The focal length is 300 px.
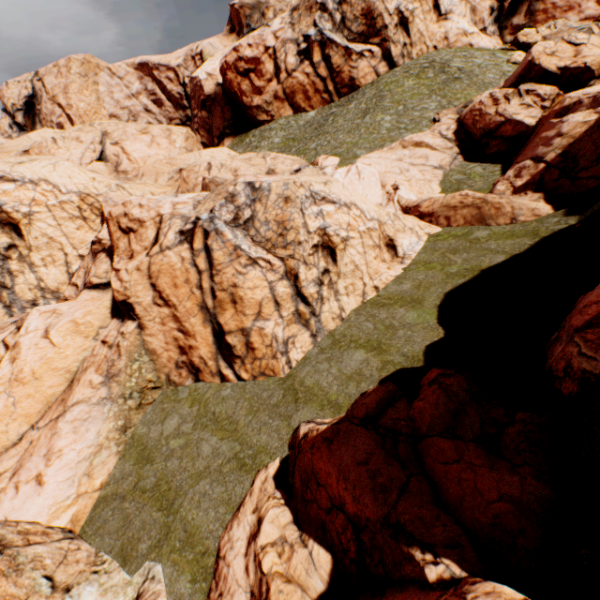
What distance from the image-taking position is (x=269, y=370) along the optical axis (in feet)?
45.3

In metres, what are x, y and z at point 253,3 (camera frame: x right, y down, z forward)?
(-8.81, -56.35, 56.97)

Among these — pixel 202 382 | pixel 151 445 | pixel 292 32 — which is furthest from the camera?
pixel 292 32

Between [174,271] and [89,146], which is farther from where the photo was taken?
[89,146]

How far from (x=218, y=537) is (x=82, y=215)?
90.0 feet

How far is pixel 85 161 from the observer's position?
128 ft

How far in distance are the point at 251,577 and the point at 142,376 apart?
34.8 ft

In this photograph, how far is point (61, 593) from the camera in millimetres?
8805

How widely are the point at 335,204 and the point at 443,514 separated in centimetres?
1270

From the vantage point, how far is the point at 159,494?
11.1m

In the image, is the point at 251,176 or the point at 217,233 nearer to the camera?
the point at 217,233

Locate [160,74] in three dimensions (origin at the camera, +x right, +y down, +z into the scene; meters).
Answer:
(-28.68, -46.46, 61.81)

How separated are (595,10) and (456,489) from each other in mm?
78084

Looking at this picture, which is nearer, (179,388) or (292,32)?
(179,388)

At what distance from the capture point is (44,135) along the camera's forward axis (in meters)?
43.4

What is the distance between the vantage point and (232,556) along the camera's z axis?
8312mm

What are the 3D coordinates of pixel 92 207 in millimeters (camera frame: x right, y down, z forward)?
(-18332, -8152, 26484)

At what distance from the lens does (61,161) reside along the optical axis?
90.6ft

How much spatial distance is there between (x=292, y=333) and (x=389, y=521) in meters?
8.47

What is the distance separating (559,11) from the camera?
160 ft

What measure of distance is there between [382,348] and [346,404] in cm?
291

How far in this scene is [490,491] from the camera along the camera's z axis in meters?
6.16

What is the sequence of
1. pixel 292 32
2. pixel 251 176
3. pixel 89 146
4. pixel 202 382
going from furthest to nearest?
pixel 292 32
pixel 89 146
pixel 251 176
pixel 202 382
